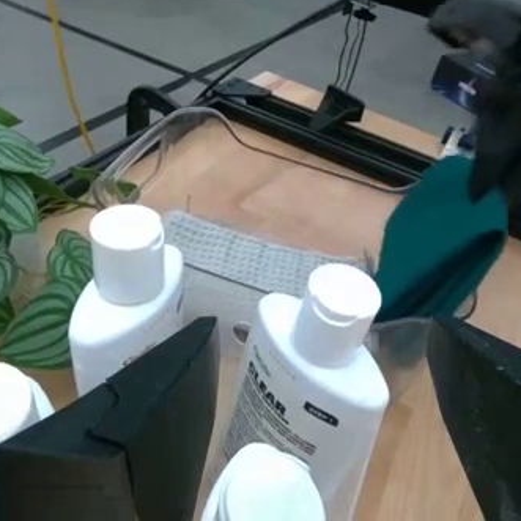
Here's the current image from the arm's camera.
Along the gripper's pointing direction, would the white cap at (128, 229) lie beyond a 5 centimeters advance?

Yes

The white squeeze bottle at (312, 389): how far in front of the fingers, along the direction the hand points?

6 centimeters

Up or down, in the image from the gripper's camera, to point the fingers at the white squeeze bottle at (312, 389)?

Down

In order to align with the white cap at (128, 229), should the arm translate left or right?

Left

